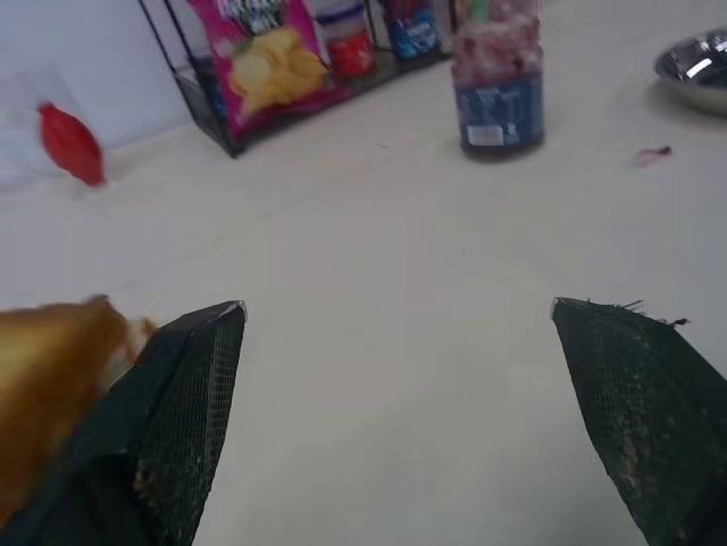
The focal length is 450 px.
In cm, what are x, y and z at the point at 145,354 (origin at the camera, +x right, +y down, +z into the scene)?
(-3.4, 1.2, 7.1)

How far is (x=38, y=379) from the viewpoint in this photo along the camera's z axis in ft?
0.582

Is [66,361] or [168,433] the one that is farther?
[66,361]

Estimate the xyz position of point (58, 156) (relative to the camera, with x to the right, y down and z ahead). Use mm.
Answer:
(-317, -125, 466)

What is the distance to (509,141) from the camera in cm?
29.9

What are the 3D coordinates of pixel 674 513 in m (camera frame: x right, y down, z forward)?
(0.045, 0.034, 0.064)

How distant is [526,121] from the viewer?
29.3 centimetres

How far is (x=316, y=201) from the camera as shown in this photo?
336 mm

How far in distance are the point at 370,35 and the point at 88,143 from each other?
34.6 centimetres

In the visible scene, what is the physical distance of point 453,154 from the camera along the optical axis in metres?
0.341

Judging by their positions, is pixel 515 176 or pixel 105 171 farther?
pixel 105 171

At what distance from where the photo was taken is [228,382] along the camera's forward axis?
9.0 cm

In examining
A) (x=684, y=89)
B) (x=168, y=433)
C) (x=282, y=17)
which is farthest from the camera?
(x=282, y=17)

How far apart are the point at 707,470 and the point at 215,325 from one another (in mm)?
78

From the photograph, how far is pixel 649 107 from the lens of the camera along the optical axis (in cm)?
32.0

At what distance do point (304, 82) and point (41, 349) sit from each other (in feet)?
1.280

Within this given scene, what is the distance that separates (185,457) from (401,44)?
55.5 centimetres

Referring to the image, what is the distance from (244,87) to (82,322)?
33.9 cm

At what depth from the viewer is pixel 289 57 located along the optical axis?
0.460 meters

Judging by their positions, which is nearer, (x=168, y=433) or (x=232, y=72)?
(x=168, y=433)

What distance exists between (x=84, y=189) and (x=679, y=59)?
582mm

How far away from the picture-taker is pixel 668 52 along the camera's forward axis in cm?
32.3

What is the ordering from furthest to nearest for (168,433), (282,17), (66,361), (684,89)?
(282,17), (684,89), (66,361), (168,433)
